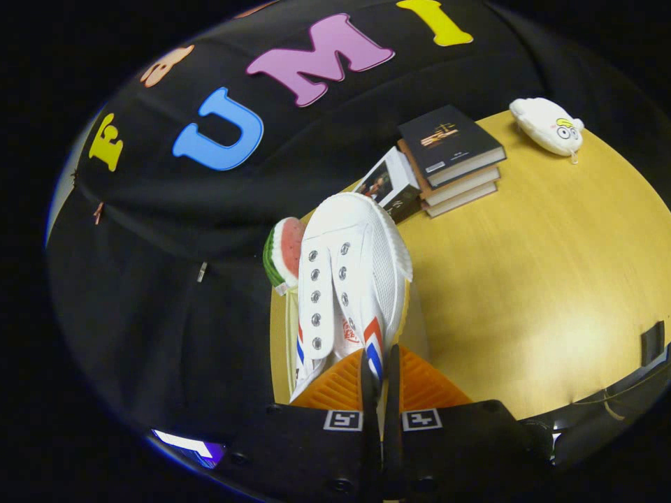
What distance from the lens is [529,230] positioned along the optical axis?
0.299 m

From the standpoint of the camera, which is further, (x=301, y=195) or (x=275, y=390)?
(x=301, y=195)

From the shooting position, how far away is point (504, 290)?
0.297m

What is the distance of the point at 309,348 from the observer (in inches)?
5.46

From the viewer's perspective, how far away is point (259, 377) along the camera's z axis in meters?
0.877

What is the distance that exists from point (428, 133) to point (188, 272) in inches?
44.95

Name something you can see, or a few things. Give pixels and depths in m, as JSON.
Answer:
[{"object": "white shoe", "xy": [349, 280], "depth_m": 0.147}, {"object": "bench", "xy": [544, 280], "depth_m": 0.248}]

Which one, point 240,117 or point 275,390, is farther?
point 275,390

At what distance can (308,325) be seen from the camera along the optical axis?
0.149m

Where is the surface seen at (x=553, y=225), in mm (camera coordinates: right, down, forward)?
(373, -61, 264)

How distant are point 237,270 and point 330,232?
1.097m

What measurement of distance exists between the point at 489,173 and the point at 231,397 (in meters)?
1.246

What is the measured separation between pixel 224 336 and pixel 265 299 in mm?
295

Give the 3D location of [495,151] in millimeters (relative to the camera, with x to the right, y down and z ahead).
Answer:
(270, -212, 297)

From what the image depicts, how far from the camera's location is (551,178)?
0.285 metres

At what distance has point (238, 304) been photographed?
104.7 cm

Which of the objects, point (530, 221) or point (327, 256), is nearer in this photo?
point (327, 256)

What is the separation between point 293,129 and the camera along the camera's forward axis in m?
0.638
